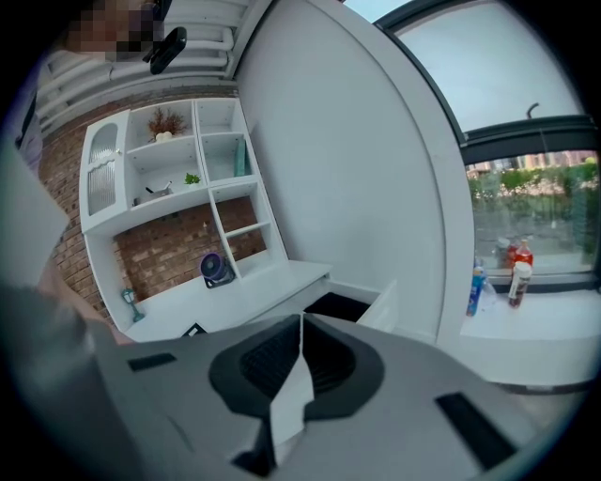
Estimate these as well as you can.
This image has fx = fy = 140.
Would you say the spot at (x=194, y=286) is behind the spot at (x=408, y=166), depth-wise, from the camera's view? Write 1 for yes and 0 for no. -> 1
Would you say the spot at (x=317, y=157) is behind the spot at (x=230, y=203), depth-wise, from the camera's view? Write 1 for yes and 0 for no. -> 0
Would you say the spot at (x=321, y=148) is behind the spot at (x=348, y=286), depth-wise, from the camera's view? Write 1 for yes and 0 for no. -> 1
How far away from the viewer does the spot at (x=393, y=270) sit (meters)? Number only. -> 0.498
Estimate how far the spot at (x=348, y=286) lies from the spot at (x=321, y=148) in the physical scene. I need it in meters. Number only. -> 0.574
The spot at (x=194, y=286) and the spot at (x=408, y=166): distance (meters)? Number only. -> 1.159
